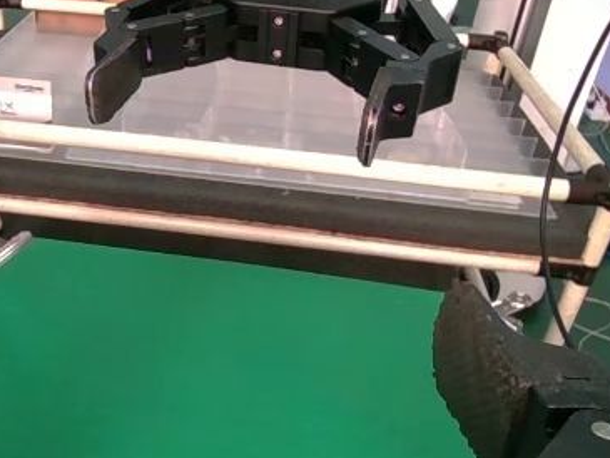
### Does the camera see the point at (485, 154) from a shorter distance than the point at (29, 208)?
Options: Yes | No
No

### Camera-to-point at (597, 321) range?
Options: 122.9 inches | 86.6 inches
86.6 inches

### How much distance lies between the point at (139, 318) and the point at (597, 321), point to point?
Options: 70.4 inches | 14.8 inches | 6.8 inches | 32.3 inches
70.4 inches

### Quick check: how far is the point at (298, 249) from the point at (256, 408)?
Options: 16.1 inches | 7.0 inches | 10.6 inches | 4.7 inches
16.1 inches

### In this picture, how far from the camera is the point at (139, 318)?
Options: 27.6 inches | 18.9 inches
27.6 inches

### distance from camera to the point at (298, 249)?
Options: 71.4 inches | 40.0 inches
40.0 inches

